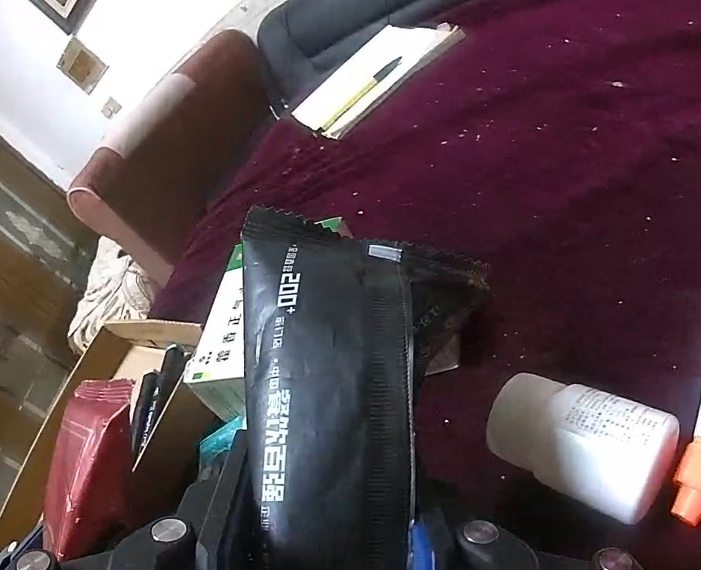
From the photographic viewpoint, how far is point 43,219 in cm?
273.0

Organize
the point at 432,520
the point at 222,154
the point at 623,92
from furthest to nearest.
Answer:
the point at 222,154 → the point at 623,92 → the point at 432,520

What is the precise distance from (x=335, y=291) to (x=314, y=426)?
0.031 meters

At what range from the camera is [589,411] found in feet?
0.384

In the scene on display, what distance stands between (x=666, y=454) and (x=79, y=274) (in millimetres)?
3470

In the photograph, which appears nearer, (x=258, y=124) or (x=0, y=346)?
(x=258, y=124)

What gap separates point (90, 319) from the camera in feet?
7.122

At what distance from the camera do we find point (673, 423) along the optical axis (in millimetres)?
100

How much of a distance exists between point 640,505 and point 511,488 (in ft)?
0.181

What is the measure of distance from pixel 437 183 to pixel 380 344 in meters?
0.216

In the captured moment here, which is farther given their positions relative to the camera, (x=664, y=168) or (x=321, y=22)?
(x=321, y=22)

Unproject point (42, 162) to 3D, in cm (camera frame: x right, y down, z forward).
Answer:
(-220.8, -94.8, 270.4)

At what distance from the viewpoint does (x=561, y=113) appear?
0.845 ft

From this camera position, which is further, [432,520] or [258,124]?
[258,124]

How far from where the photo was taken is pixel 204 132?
1.466 metres

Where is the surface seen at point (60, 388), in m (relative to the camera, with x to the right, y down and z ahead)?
(-1.972, 0.673, 2.621)

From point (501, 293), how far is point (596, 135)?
0.117 meters

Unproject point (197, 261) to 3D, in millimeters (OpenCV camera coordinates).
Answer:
(-160, -27, 462)

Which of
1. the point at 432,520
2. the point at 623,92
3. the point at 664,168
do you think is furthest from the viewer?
the point at 623,92

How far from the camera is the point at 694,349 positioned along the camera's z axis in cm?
13.0

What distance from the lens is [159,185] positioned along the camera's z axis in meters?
1.327

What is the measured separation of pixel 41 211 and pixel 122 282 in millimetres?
1284

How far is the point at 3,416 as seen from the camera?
2240mm
